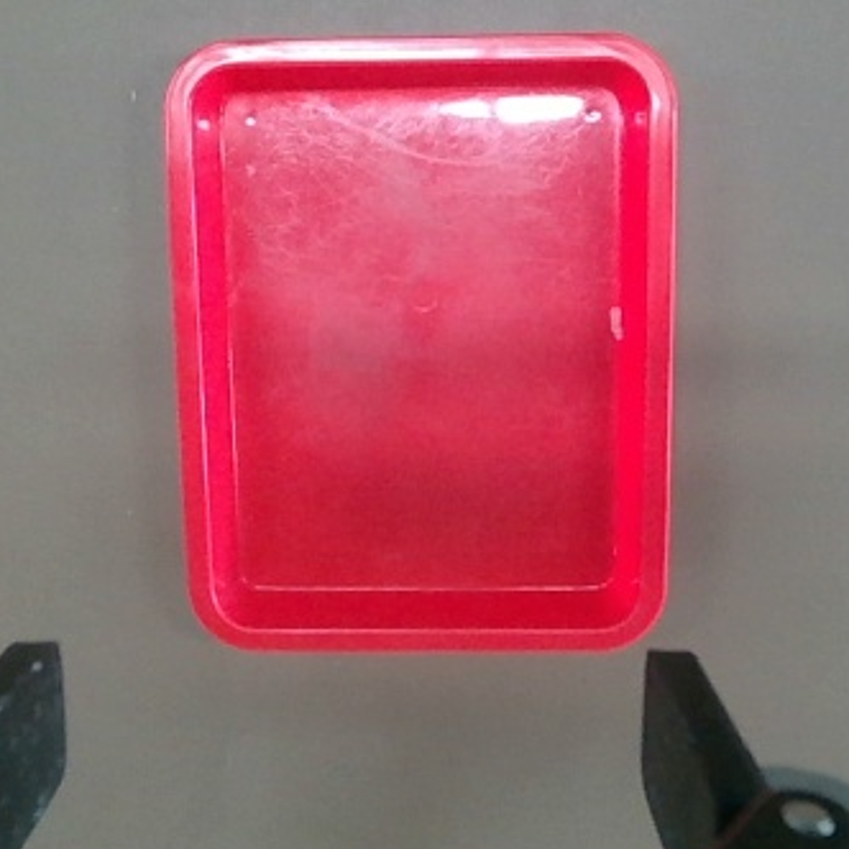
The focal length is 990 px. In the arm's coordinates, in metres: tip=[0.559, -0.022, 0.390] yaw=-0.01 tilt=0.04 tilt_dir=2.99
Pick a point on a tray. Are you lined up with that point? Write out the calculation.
Tray: at (425, 223)
Where the gripper would land: (431, 341)
Offset right in the picture ≈ -0.003 m
Offset up in the picture ≈ 0.065 m
Picture right, in the arm's axes = (cos(yaw), sin(yaw)) = (cos(-0.01), sin(-0.01)) = (1.000, -0.010)
Picture up, in the arm's axes = (-sin(yaw), cos(yaw)) = (0.010, 1.000)
Move = offset right × picture right + offset up × picture up = -0.003 × (1.000, -0.010) + 0.065 × (0.010, 1.000) = (-0.002, 0.065) m
Target = tip + move = (0.559, -0.022) + (-0.002, 0.065) = (0.557, 0.043) m
Distance to move = √((-0.002)² + 0.065²) = 0.065 m
Lined up (within 0.02 m)? 0.065 ≥ 0.02, so no
